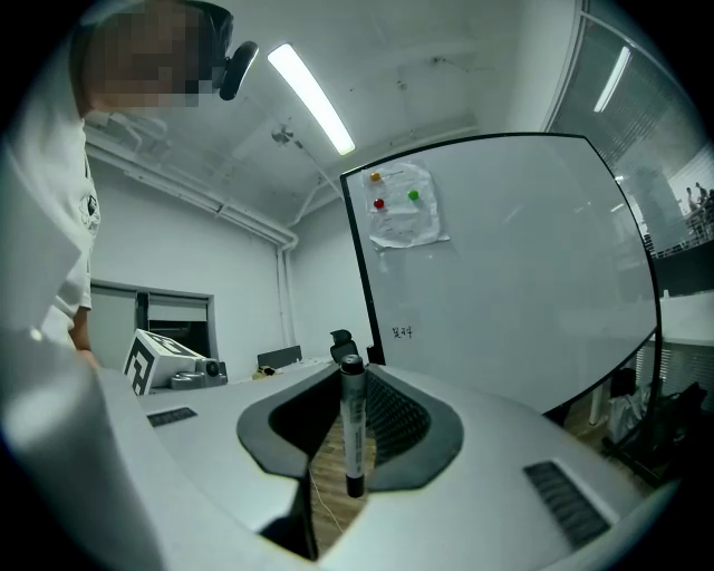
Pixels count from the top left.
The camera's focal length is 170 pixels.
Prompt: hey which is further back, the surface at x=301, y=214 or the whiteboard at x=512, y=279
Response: surface at x=301, y=214

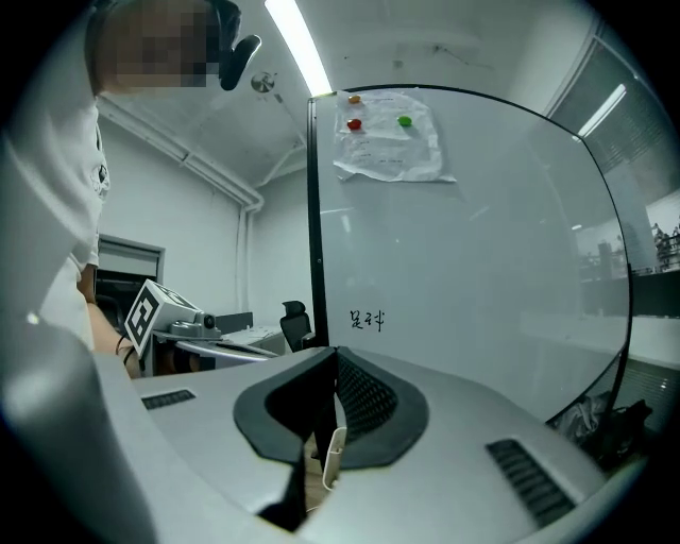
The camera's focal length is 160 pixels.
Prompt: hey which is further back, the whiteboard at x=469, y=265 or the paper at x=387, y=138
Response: paper

